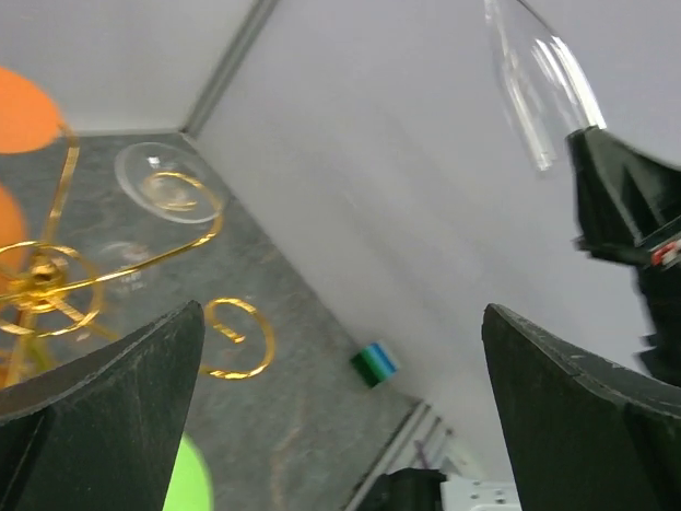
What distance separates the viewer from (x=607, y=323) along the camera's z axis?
2.312 ft

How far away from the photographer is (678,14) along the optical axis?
578 millimetres

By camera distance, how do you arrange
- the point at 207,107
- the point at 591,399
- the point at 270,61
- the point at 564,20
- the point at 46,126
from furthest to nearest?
the point at 207,107, the point at 270,61, the point at 564,20, the point at 46,126, the point at 591,399

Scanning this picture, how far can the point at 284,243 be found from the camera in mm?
934

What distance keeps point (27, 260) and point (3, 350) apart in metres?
0.359

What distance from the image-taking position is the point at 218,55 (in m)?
0.888

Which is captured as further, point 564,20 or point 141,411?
point 564,20

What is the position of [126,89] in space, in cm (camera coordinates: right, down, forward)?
(-36.2, -28.1, 80.4)

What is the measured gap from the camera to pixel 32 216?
0.634m

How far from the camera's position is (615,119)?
637 millimetres

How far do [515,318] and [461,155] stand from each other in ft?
2.189

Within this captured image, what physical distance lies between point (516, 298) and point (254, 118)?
0.589 metres

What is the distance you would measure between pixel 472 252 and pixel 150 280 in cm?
50.4

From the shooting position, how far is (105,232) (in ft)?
2.263

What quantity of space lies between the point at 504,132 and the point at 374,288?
0.356m

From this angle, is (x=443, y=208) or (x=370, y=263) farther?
(x=370, y=263)

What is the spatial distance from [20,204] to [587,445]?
0.732m

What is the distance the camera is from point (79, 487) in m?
0.080

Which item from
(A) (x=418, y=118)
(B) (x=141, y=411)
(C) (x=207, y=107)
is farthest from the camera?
(C) (x=207, y=107)

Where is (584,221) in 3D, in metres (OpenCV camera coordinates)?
(0.171, -0.024, 0.325)

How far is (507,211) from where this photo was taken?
0.736 m

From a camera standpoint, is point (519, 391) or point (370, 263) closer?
point (519, 391)

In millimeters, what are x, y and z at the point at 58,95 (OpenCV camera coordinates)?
(-429, -243, 724)
